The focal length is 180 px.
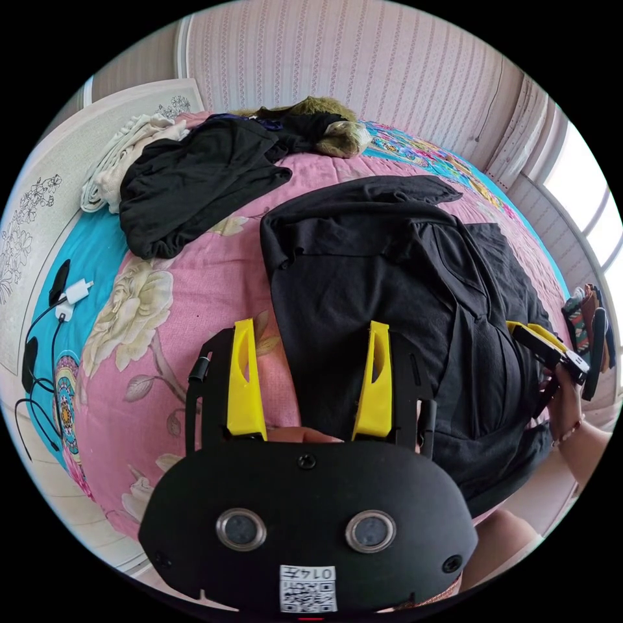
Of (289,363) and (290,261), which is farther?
(290,261)

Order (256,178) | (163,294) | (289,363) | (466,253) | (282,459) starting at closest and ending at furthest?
(282,459) → (289,363) → (163,294) → (466,253) → (256,178)

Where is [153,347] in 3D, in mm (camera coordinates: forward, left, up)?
(141, 163, -31)

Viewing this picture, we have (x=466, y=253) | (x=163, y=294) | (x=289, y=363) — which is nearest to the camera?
(x=289, y=363)

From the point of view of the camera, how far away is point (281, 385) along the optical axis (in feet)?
0.456

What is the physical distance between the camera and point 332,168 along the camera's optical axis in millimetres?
336

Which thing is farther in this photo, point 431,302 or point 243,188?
point 243,188

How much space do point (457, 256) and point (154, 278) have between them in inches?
17.53

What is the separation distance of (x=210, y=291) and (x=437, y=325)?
0.840 ft

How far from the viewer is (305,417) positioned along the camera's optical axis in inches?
5.11

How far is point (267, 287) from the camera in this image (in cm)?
19.2

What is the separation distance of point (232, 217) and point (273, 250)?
0.406 feet

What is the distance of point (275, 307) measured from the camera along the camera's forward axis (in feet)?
0.542

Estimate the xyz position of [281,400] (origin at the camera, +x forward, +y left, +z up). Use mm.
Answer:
(133, 25, -66)

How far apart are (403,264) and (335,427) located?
0.198m

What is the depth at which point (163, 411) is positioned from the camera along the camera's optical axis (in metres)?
0.112

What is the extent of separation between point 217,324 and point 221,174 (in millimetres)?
277

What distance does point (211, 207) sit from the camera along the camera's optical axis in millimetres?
227

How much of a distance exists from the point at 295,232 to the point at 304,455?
0.207 metres

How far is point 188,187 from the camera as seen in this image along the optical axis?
8.39 inches

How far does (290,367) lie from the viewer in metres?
0.146

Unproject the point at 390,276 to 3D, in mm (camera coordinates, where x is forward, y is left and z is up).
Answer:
(201, -92, 49)

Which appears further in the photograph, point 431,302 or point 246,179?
point 246,179
